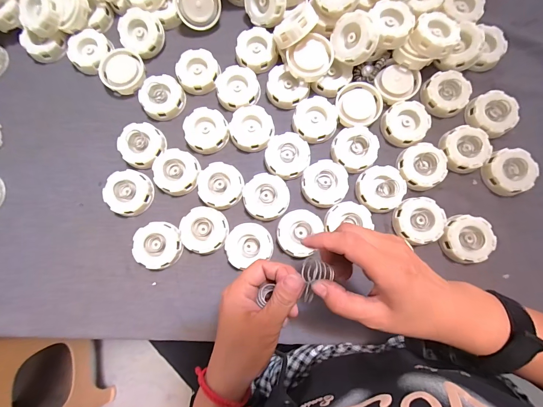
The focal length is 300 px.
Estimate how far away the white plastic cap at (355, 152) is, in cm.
40.6
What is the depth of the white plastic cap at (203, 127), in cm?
42.0
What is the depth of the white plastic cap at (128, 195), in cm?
40.6
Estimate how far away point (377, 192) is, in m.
0.392
